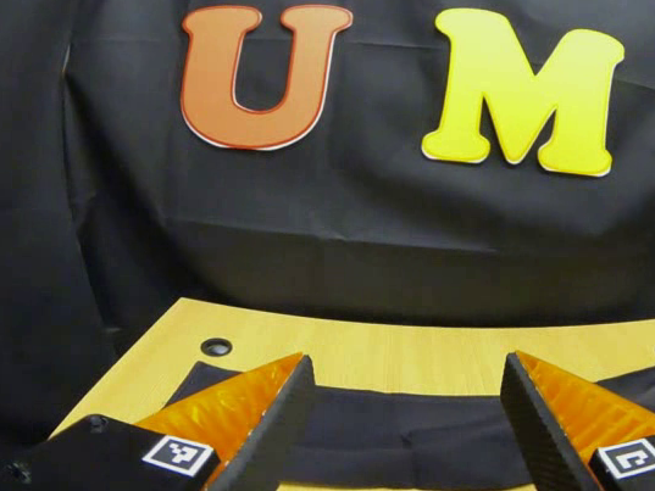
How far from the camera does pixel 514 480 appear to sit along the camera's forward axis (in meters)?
0.340

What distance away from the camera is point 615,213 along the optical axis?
56.5 centimetres

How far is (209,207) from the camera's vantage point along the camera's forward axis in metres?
0.672

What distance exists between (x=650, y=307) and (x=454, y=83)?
0.705 m

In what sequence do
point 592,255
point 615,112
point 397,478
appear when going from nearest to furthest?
point 397,478 < point 615,112 < point 592,255

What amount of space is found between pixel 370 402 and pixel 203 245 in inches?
16.61

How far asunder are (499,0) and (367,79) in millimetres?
278

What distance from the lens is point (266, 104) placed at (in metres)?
0.600

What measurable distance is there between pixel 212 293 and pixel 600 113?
2.697 feet

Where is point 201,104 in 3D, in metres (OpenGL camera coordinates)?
(-0.231, 0.267, -0.616)

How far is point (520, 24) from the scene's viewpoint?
0.483 m

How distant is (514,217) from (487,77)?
0.885 feet

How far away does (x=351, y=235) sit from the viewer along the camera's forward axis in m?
0.644

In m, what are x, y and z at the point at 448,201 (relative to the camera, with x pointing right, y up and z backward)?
(0.192, 0.079, -0.597)

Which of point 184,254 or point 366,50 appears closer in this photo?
point 366,50

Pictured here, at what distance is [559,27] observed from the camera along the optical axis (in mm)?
471

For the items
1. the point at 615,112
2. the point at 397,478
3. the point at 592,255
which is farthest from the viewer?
the point at 592,255

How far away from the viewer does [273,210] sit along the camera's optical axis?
25.65 inches

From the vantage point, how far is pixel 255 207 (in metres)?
0.656

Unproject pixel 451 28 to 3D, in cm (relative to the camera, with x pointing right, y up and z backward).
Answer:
(17.9, 38.9, -50.2)

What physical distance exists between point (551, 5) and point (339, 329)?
75.8 centimetres

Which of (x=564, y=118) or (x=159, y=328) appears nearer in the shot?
(x=564, y=118)
